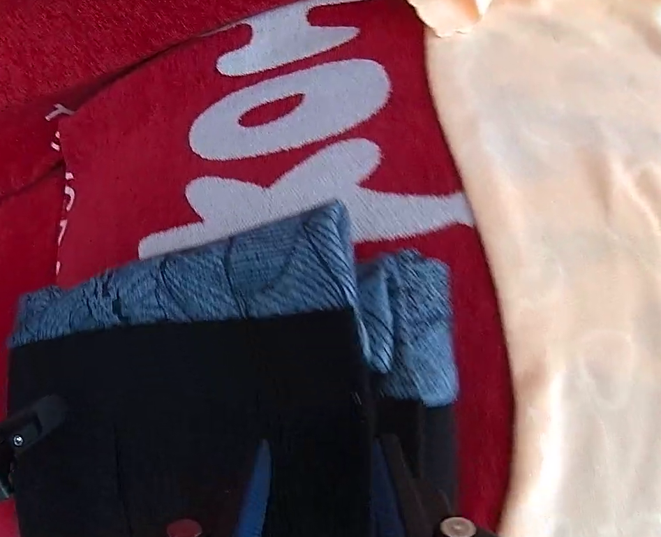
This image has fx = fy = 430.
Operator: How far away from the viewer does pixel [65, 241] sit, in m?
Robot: The camera sees pixel [65, 241] at a depth of 0.343 metres.
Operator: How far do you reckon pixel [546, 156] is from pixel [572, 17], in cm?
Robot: Pixel [546, 156] and pixel [572, 17] are 10.4 centimetres apart.
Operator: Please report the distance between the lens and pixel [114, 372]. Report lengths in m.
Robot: From the viewpoint of this photo, pixel [114, 372] is 0.169 metres away.
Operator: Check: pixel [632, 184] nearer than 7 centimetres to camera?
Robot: no
